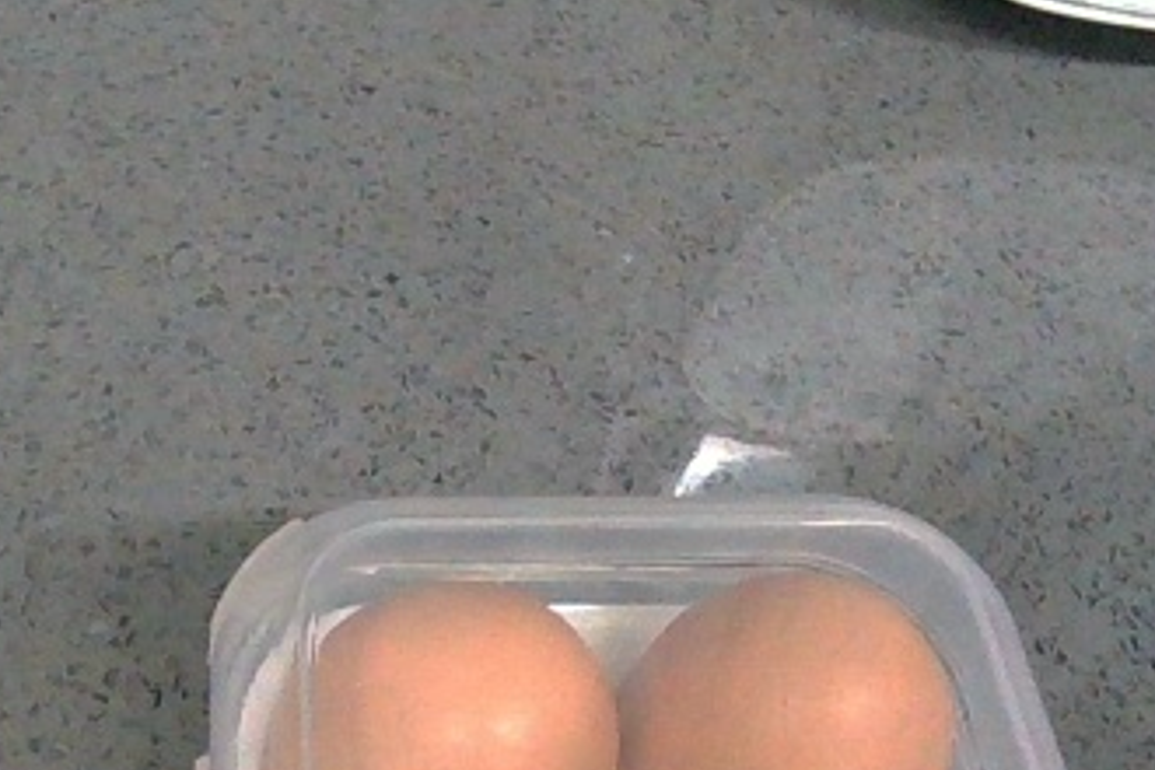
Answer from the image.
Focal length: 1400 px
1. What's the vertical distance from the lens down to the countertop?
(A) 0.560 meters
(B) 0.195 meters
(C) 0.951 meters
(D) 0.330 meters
B
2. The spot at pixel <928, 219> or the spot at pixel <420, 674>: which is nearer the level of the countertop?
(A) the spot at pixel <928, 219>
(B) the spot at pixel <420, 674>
A
